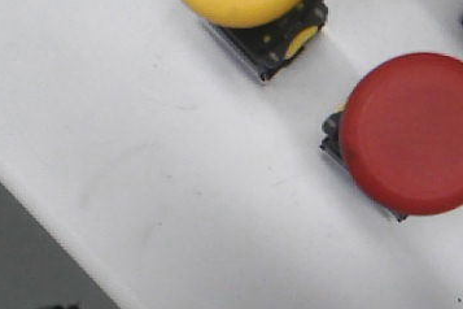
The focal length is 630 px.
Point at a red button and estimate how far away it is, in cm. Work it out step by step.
Position in the image: (422, 126)
Edges: (422, 53), (422, 213)
Size in the image = 213 − 53 = 160 px
Physical size ≈ 3.7 cm
Distance = focal length × physical size ÷ size in the image = 630 × 3.7 ÷ 160 = 14.6 cm
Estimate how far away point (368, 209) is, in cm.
21.9
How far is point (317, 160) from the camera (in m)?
0.220
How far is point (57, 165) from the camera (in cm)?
22.1
